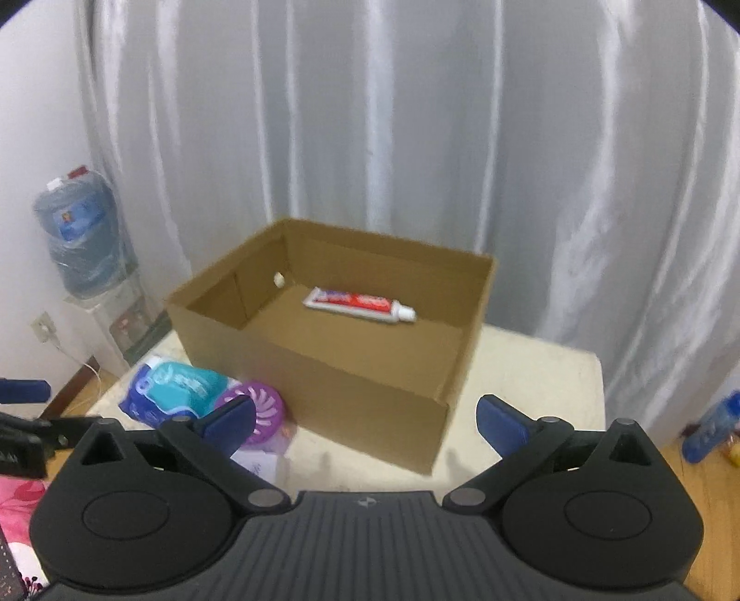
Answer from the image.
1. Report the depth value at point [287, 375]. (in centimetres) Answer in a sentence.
Point [287, 375] sits 28.5 centimetres from the camera.
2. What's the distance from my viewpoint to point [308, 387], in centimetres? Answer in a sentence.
Relative to the camera, point [308, 387] sits at a depth of 28.0 centimetres.
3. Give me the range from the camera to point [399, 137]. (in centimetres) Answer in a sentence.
From the viewpoint of this photo, point [399, 137] is 40.8 centimetres away.
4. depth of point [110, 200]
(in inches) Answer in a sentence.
Measured from the camera, point [110, 200] is 32.8 inches away.
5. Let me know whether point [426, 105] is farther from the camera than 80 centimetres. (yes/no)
no
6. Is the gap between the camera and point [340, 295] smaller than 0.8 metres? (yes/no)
yes
